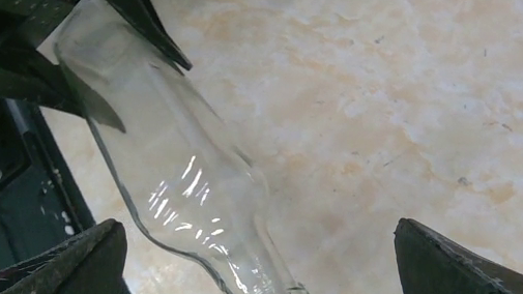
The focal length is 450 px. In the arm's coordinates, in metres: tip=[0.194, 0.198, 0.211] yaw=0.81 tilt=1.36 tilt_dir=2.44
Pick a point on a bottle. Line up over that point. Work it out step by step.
Bottle: pixel (191, 184)
Spot straight below the gripper: (285, 259)
Error right in the picture ~ -0.039 m
Error up in the picture ~ 0.034 m
Picture right, in the arm's axes = (cos(yaw), sin(yaw)) = (cos(0.81), sin(0.81)) = (0.689, 0.724)
Picture up, in the arm's axes = (-sin(yaw), cos(yaw)) = (-0.724, 0.689)
Move = error right * picture right + error up * picture up = -0.039 * (0.689, 0.724) + 0.034 * (-0.724, 0.689) = (-0.051, -0.005) m
New position = tip + move = (0.194, 0.198) + (-0.051, -0.005) = (0.143, 0.193) m
Distance to move = sqrt((-0.051)**2 + (-0.005)**2) = 0.051 m
Lined up already (within 0.02 m)? 0.051 >= 0.02, so no
